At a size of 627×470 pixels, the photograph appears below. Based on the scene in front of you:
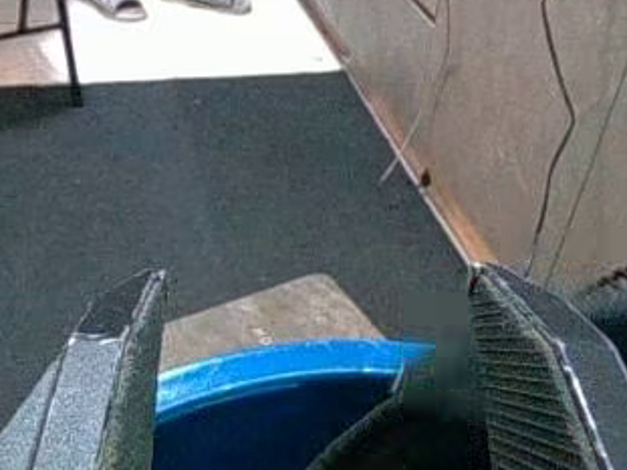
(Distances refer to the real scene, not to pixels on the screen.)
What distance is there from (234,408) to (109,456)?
0.170 meters

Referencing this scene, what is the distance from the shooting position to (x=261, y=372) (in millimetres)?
244

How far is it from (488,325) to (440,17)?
1.307 m

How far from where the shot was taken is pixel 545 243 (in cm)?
113.0

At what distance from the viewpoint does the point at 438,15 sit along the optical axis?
1.353 m

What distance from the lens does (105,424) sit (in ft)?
0.245

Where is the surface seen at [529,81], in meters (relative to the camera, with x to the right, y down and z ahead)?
(0.286, -0.207, 1.137)

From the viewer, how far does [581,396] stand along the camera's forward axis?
0.083m

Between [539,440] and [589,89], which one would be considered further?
[589,89]

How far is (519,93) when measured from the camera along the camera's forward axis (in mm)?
1159

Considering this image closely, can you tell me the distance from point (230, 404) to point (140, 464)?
159 millimetres

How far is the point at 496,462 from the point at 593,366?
0.019 metres

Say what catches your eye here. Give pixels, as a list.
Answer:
- dark grey floor mat (172, 186)

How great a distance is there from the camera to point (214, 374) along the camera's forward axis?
24.3 centimetres

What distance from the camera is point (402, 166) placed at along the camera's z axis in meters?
1.507

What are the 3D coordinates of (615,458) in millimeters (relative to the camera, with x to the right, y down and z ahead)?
(26, 20, 77)
